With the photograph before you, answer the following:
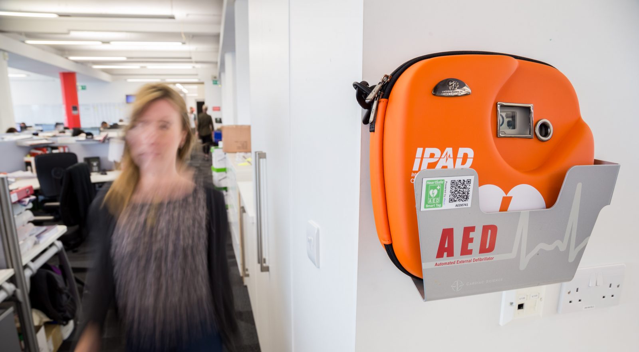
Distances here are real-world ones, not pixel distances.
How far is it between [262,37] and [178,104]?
44cm

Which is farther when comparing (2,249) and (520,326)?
(2,249)

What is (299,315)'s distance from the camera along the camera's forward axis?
1.02 m

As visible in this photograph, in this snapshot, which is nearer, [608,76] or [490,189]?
[490,189]

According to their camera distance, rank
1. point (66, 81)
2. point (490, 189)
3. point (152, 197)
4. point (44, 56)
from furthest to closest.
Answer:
point (66, 81) > point (44, 56) > point (152, 197) > point (490, 189)

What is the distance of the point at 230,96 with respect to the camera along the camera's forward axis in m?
7.80

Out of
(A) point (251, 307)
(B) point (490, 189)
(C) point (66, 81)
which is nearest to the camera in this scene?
(B) point (490, 189)

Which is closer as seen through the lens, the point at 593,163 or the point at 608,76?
the point at 593,163

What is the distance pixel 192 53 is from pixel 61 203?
26.3 ft

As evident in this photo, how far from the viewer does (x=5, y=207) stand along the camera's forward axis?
176cm

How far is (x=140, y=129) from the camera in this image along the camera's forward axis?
126cm

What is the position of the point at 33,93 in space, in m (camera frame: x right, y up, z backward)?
(-13.18, 3.82, -15.63)

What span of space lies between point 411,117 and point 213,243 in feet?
3.39

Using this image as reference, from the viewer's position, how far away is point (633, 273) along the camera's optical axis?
0.81m

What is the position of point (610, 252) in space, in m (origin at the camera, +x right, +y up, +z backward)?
(0.66, -0.17, -0.77)

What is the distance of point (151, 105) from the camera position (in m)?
1.26

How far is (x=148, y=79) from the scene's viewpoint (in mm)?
14586

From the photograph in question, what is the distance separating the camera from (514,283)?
538 millimetres

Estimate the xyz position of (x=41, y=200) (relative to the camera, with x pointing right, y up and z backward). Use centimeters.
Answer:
(-342, -30, -418)

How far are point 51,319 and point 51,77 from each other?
1506 centimetres

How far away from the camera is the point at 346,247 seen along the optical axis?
0.61 metres

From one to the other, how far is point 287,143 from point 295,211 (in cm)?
22

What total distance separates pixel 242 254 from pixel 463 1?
259 centimetres
